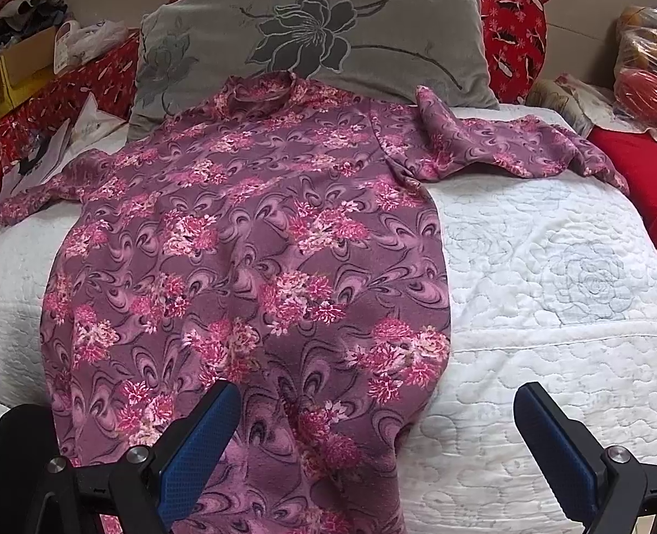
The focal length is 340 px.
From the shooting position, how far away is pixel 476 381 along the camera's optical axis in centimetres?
19.2

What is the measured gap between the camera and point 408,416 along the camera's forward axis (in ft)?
0.577

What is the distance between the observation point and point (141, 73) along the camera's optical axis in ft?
1.610

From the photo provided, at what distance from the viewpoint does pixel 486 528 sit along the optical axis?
162mm

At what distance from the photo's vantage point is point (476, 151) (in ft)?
0.971

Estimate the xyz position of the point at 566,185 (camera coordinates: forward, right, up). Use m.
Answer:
(0.303, 0.264, 0.098)

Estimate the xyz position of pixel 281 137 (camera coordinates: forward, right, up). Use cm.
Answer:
(38.8, -6.0, 15.7)

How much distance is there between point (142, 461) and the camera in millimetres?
64

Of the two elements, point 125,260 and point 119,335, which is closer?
point 119,335

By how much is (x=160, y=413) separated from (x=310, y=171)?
0.258m

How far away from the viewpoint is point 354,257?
0.257 meters

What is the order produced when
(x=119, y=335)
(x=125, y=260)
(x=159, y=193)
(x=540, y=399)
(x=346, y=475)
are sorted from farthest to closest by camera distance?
(x=159, y=193)
(x=125, y=260)
(x=119, y=335)
(x=346, y=475)
(x=540, y=399)

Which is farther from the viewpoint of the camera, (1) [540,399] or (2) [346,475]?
(2) [346,475]

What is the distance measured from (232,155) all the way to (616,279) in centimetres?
42.3

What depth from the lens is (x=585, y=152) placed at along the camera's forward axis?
1.051ft

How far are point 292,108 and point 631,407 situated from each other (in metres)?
0.502

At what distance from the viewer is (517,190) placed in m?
0.301

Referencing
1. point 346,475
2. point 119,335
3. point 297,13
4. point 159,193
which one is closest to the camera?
point 346,475

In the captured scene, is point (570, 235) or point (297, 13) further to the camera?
point (297, 13)

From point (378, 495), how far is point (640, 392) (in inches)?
8.18

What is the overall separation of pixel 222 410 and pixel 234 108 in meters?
0.446

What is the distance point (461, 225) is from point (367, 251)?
0.296ft

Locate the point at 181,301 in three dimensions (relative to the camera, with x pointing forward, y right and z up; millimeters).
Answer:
(244, -115, -25)
